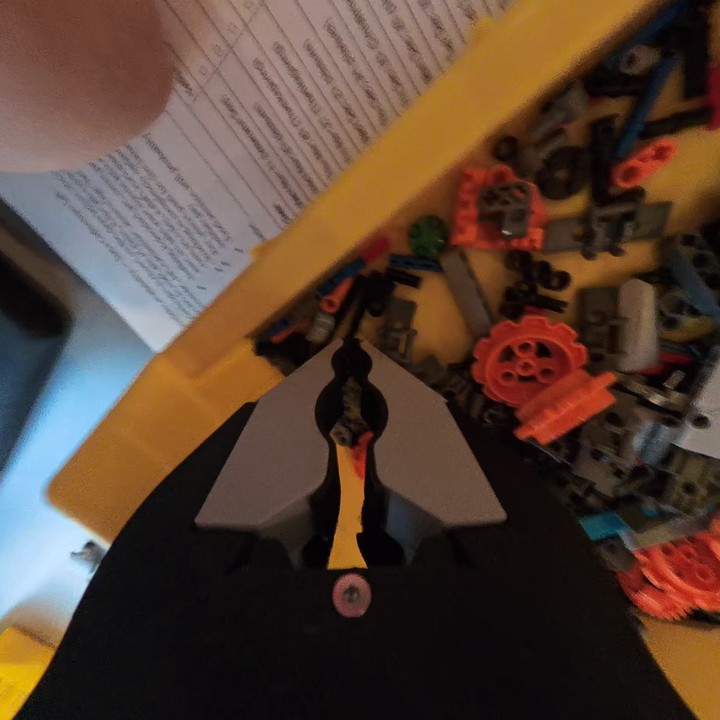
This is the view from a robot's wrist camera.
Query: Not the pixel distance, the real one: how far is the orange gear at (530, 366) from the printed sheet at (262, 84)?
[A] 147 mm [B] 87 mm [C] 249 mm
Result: A
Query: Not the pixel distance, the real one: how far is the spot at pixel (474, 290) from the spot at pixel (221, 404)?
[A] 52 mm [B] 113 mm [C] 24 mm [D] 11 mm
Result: B
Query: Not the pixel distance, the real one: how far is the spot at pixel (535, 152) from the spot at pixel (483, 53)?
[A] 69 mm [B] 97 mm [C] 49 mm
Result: C
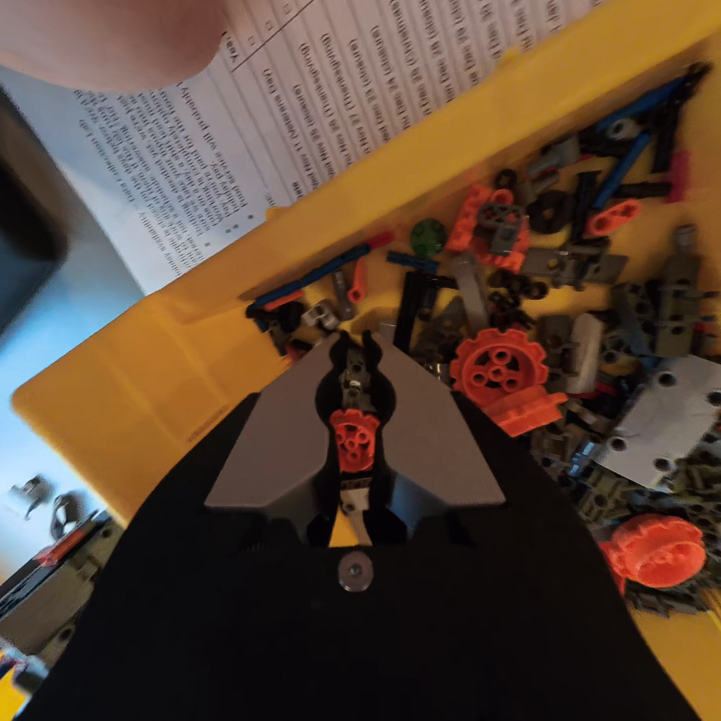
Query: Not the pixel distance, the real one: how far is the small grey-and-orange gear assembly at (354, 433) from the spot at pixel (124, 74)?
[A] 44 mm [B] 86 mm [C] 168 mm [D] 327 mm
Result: C
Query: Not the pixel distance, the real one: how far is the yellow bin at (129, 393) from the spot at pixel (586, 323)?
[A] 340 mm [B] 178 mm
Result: B
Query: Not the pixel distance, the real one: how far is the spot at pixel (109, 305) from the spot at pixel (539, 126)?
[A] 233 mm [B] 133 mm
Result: A
